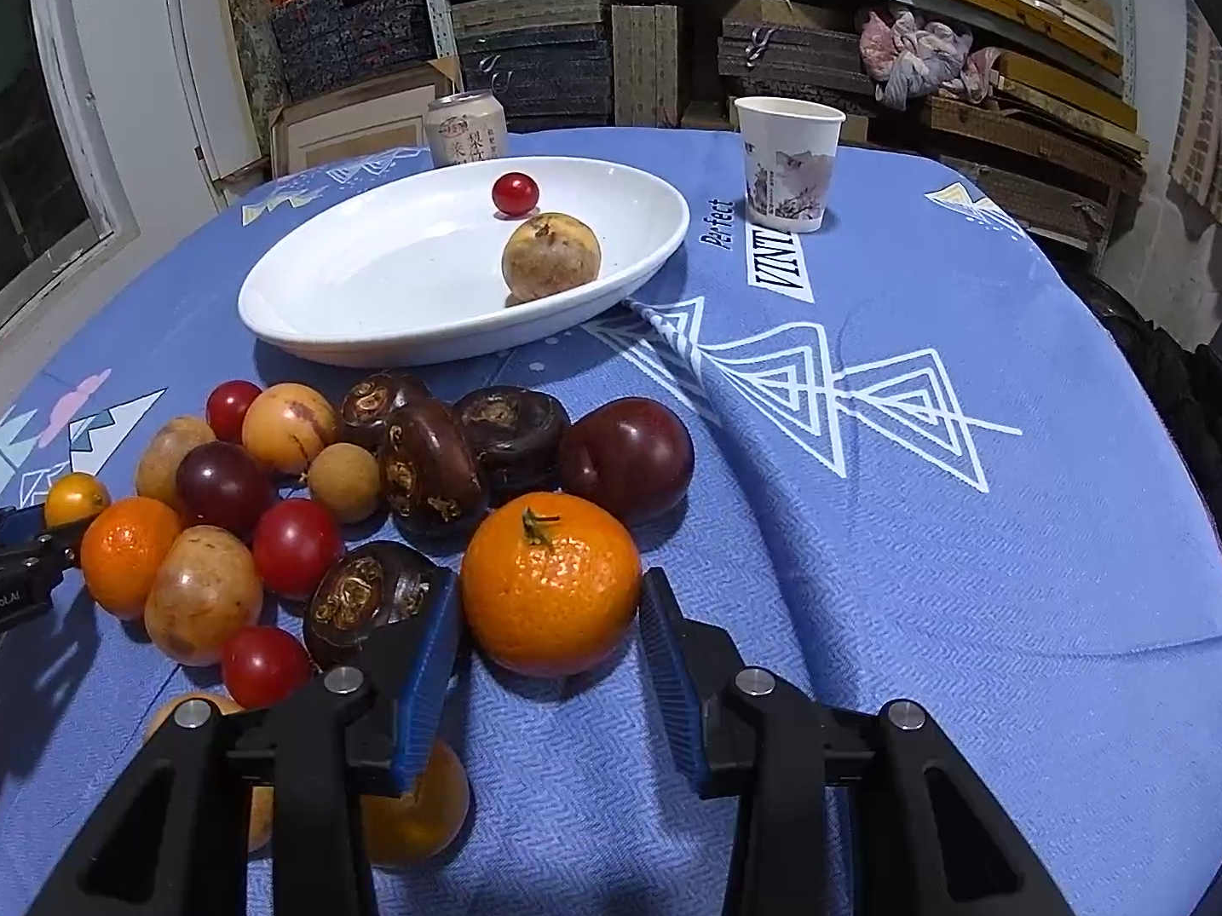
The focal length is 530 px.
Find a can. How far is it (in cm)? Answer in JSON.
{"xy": [465, 123], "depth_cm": 34.2}
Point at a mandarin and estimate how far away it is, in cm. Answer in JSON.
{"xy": [550, 573], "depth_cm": 11.1}
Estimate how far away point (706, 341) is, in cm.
21.9
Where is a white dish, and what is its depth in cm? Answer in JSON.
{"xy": [394, 277], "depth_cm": 28.8}
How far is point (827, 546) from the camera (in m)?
0.125
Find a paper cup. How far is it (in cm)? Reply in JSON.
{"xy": [787, 135], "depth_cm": 24.9}
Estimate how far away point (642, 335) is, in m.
0.233
